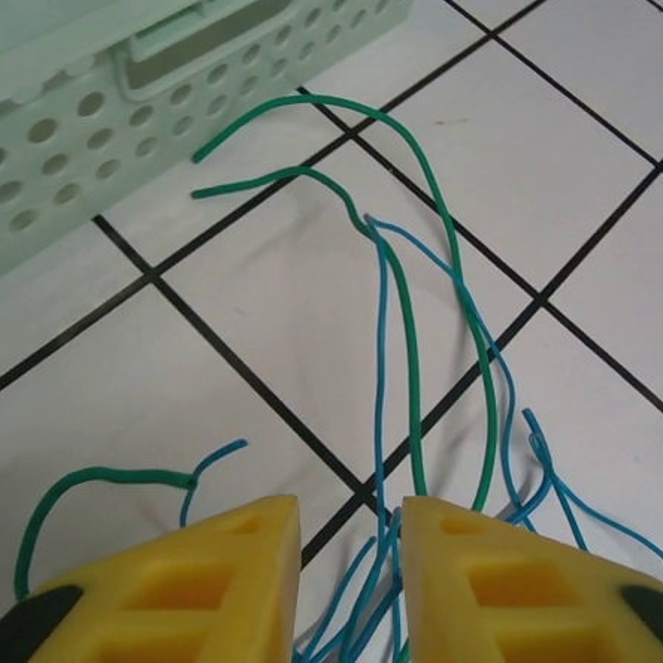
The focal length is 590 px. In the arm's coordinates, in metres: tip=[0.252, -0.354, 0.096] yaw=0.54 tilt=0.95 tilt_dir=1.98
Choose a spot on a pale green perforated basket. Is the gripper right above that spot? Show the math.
Pale green perforated basket: pixel (44, 76)
Where the gripper would land: (291, 562)
Error right in the image ≈ -0.067 m
Error up in the image ≈ 0.089 m
Image right, in the arm's axes = (cos(yaw), sin(yaw)) = (cos(0.54), sin(0.54)) = (0.858, 0.514)
Image up, in the arm's axes = (-sin(yaw), cos(yaw)) = (-0.514, 0.858)
Move = error right × image right + error up × image up = -0.067 × (0.858, 0.514) + 0.089 × (-0.514, 0.858) = (-0.103, 0.042) m
New position = tip + move = (0.252, -0.354) + (-0.103, 0.042) = (0.149, -0.312) m
Length of the move = √((-0.103)² + 0.042²) = 0.111 m
Lined up (within 0.02 m)? 0.111 ≥ 0.02, so no
